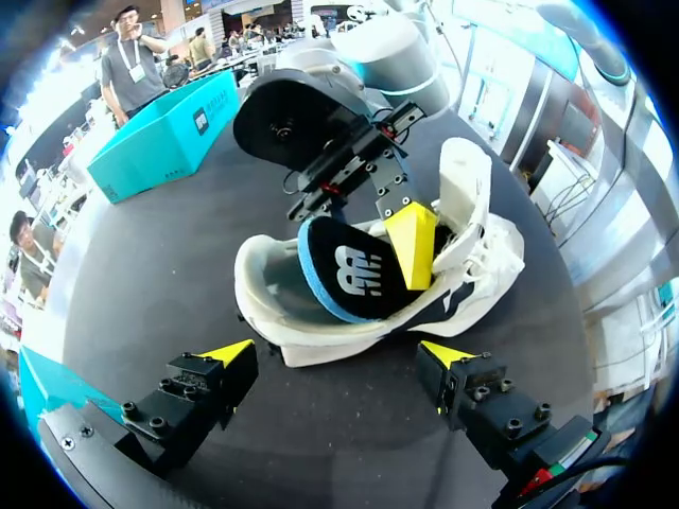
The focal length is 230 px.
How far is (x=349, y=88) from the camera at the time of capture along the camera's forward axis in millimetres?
170

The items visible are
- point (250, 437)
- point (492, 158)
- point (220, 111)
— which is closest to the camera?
point (250, 437)

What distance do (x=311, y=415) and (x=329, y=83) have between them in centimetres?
27.5

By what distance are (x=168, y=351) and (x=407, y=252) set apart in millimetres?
263

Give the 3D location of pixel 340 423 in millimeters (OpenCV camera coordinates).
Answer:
(2, 144, 159)

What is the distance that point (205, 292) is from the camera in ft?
0.738

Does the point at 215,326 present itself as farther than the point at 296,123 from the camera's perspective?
Yes

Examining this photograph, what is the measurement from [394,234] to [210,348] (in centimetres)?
20.7

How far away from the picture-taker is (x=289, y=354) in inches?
6.93

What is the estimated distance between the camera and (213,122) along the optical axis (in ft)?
1.277

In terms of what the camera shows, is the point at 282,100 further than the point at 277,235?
No

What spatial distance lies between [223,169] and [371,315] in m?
0.369

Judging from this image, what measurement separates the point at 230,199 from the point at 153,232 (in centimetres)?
15.2

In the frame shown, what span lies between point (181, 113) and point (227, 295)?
0.344 meters

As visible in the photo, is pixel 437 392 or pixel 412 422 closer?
pixel 437 392

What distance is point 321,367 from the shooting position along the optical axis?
187 millimetres

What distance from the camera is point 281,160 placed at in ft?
0.488

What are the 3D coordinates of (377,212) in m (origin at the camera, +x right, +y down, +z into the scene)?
(0.050, -0.060, 0.278)

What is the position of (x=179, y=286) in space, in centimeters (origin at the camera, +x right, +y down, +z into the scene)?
(-19.6, 3.4, 22.8)

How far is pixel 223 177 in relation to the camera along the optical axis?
329mm

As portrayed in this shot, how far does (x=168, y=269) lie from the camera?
0.786 ft

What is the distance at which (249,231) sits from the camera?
26.7 centimetres

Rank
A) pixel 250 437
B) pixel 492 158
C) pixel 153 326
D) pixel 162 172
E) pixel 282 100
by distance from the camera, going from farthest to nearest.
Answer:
pixel 492 158 > pixel 162 172 > pixel 153 326 > pixel 250 437 > pixel 282 100
